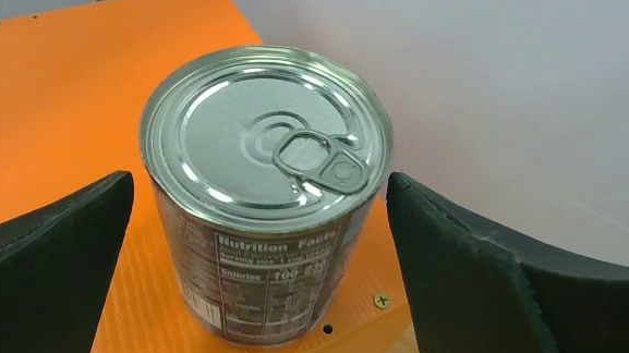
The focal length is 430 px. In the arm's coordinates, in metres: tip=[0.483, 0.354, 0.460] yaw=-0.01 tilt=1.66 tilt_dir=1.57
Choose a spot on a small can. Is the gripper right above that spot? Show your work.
Small can: at (266, 142)
Spot straight below the gripper: (258, 183)
Gap right in the picture ≈ 0.002 m
Gap up in the picture ≈ 0.005 m
Picture right, in the arm's axes = (cos(yaw), sin(yaw)) = (cos(-0.01), sin(-0.01)) = (1.000, -0.010)
Picture up, in the arm's axes = (-sin(yaw), cos(yaw)) = (0.010, 1.000)
Move = gap right × picture right + gap up × picture up = 0.002 × (1.000, -0.010) + 0.005 × (0.010, 1.000) = (0.002, 0.005) m
Goal = tip + move = (0.483, 0.354) + (0.002, 0.005) = (0.485, 0.359) m
Distance to move = √(0.002² + 0.005²) = 0.005 m
Lined up (within 0.02 m)? 0.005 < 0.02, so yes
